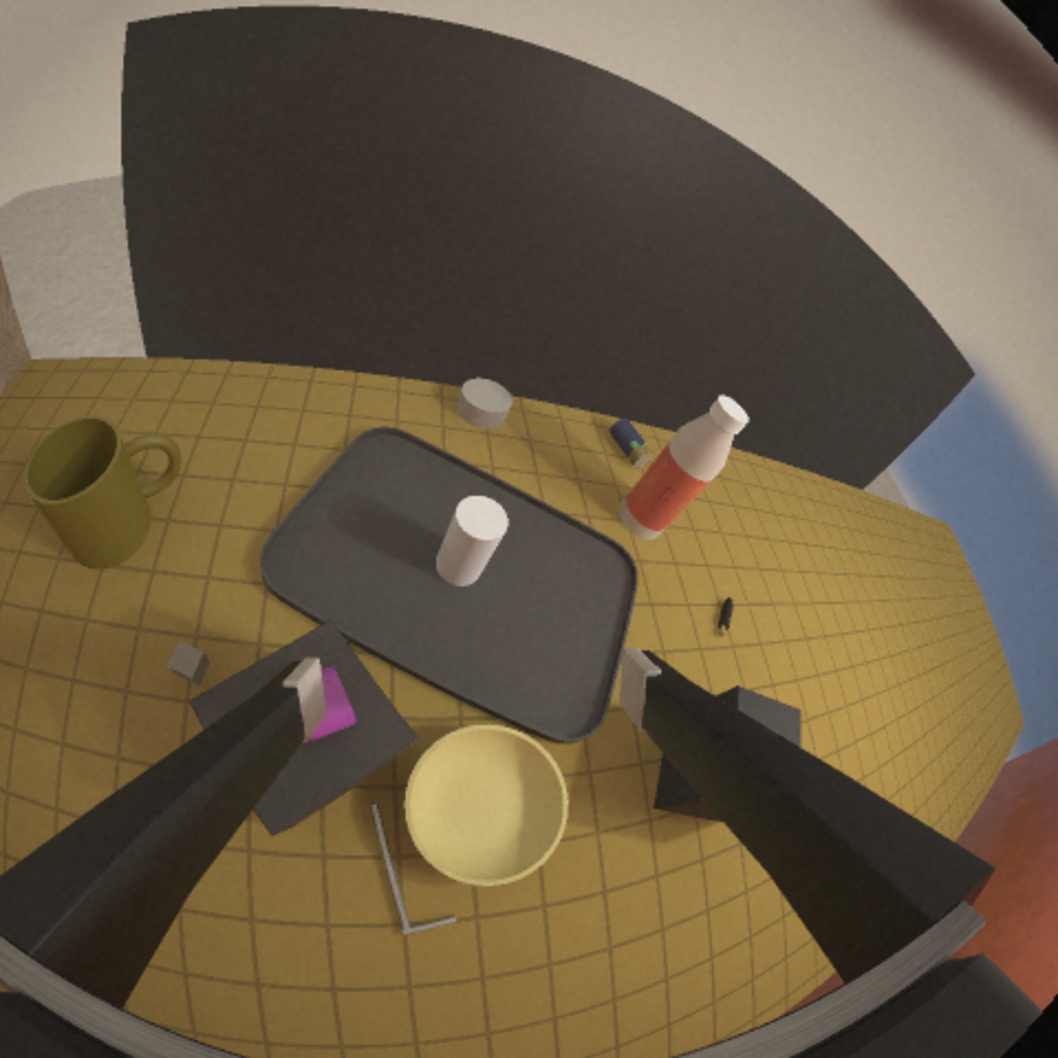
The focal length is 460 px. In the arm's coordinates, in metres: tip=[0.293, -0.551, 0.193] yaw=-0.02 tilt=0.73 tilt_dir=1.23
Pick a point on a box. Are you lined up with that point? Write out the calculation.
Box: pixel (329, 752)
Going straight down, the gripper lands at: (407, 746)
Gap right in the picture ≈ -0.046 m
Gap up in the picture ≈ -0.017 m
Picture right, in the arm's axes = (cos(yaw), sin(yaw)) = (cos(-0.02), sin(-0.02)) = (1.000, -0.020)
Picture up, in the arm's axes = (-sin(yaw), cos(yaw)) = (0.020, 1.000)
Move = gap right × picture right + gap up × picture up = -0.046 × (1.000, -0.020) + (-0.017) × (0.020, 1.000) = (-0.046, -0.016) m
Target = tip + move = (0.293, -0.551) + (-0.046, -0.016) = (0.247, -0.567) m
Distance to move = √((-0.046)² + (-0.016)²) = 0.049 m
Lined up (within 0.02 m)? 0.049 ≥ 0.02, so no
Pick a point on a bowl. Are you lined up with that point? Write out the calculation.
Bowl: pixel (486, 805)
Going straight down, the gripper lands at: (407, 746)
Gap right in the picture ≈ 0.047 m
Gap up in the picture ≈ -0.037 m
Picture right, in the arm's axes = (cos(yaw), sin(yaw)) = (cos(-0.02), sin(-0.02)) = (1.000, -0.020)
Picture up, in the arm's axes = (-sin(yaw), cos(yaw)) = (0.020, 1.000)
Move = gap right × picture right + gap up × picture up = 0.047 × (1.000, -0.020) + (-0.037) × (0.020, 1.000) = (0.046, -0.038) m
Target = tip + move = (0.293, -0.551) + (0.046, -0.038) = (0.339, -0.589) m
Distance to move = √(0.046² + (-0.038)²) = 0.060 m
Lined up (within 0.02 m)? 0.060 ≥ 0.02, so no
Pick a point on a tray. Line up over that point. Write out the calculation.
Tray: pixel (435, 629)
Going straight down, the gripper lands at: (407, 746)
Gap right in the picture ≈ 0.016 m
Gap up in the picture ≈ 0.079 m
Picture right, in the arm's axes = (cos(yaw), sin(yaw)) = (cos(-0.02), sin(-0.02)) = (1.000, -0.020)
Picture up, in the arm's axes = (-sin(yaw), cos(yaw)) = (0.020, 1.000)
Move = gap right × picture right + gap up × picture up = 0.016 × (1.000, -0.020) + 0.079 × (0.020, 1.000) = (0.018, 0.079) m
Target = tip + move = (0.293, -0.551) + (0.018, 0.079) = (0.311, -0.472) m
Distance to move = √(0.018² + 0.079²) = 0.081 m
Lined up before moving (within 0.02 m)? 0.081 ≥ 0.02, so no
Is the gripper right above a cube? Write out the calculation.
Cube: pixel (188, 664)
Going straight down, the gripper lands at: (407, 746)
Gap right in the picture ≈ -0.137 m
Gap up in the picture ≈ 0.029 m
Picture right, in the arm's axes = (cos(yaw), sin(yaw)) = (cos(-0.02), sin(-0.02)) = (1.000, -0.020)
Picture up, in the arm's axes = (-sin(yaw), cos(yaw)) = (0.020, 1.000)
Move = gap right × picture right + gap up × picture up = -0.137 × (1.000, -0.020) + 0.029 × (0.020, 1.000) = (-0.136, 0.032) m
Target = tip + move = (0.293, -0.551) + (-0.136, 0.032) = (0.157, -0.519) m
Distance to move = √((-0.136)² + 0.032²) = 0.140 m
Lined up (within 0.02 m)? 0.140 ≥ 0.02, so no
